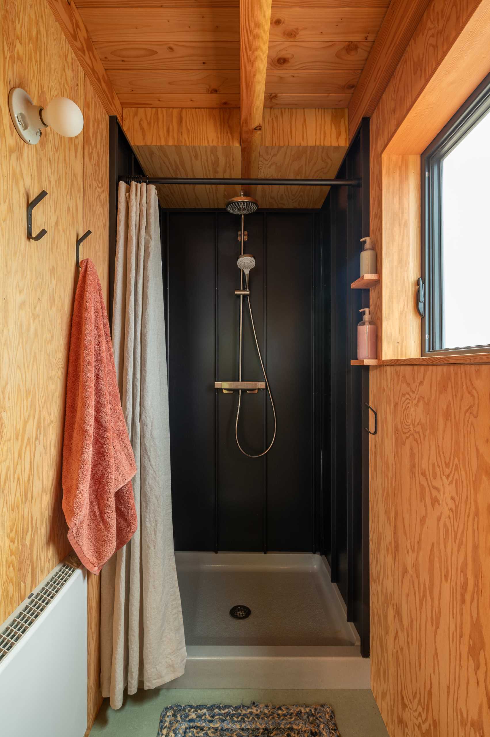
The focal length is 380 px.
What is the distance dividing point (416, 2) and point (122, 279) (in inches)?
51.2

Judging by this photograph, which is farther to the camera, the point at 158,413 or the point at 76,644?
the point at 158,413

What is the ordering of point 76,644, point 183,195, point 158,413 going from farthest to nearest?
point 183,195
point 158,413
point 76,644

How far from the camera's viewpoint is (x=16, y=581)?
933 mm

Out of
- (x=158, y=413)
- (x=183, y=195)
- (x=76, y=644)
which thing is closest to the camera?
(x=76, y=644)

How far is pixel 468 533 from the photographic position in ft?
2.98

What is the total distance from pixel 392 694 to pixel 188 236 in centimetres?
247

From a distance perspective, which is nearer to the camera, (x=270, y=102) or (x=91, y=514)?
(x=91, y=514)

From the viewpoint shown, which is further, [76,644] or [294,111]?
[294,111]

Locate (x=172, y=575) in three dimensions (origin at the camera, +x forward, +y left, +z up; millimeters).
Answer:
(1599, 307, -873)

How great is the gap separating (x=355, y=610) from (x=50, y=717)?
49.9 inches

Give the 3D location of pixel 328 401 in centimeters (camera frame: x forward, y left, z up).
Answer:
(231, -51, -20)

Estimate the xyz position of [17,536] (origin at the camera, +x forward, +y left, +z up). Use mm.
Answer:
(944, 567, -420)

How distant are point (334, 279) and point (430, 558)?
4.67ft

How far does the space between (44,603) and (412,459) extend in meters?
1.13

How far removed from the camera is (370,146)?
1525 mm

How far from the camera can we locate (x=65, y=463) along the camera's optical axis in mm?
1158

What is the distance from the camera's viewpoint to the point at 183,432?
2459 millimetres

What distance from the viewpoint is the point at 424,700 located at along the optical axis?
3.59 ft

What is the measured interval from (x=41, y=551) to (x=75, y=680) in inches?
16.9

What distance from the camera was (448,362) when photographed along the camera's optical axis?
983mm

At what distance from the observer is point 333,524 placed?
6.94 ft

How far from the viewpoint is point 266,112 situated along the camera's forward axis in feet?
5.85
